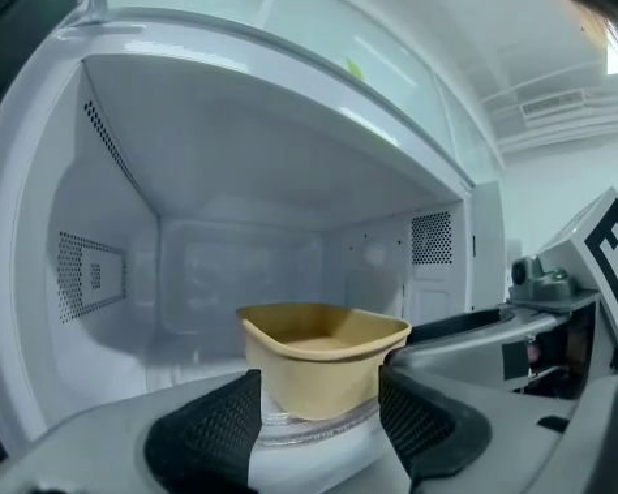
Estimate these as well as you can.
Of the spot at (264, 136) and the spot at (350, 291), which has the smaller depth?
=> spot at (264, 136)
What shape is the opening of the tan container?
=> Rectangular with rounded corners
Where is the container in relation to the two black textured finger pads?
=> The container is between the two black finger pads.
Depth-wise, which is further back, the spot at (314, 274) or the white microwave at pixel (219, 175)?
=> spot at (314, 274)
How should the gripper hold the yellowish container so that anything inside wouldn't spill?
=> Keep it level and upright
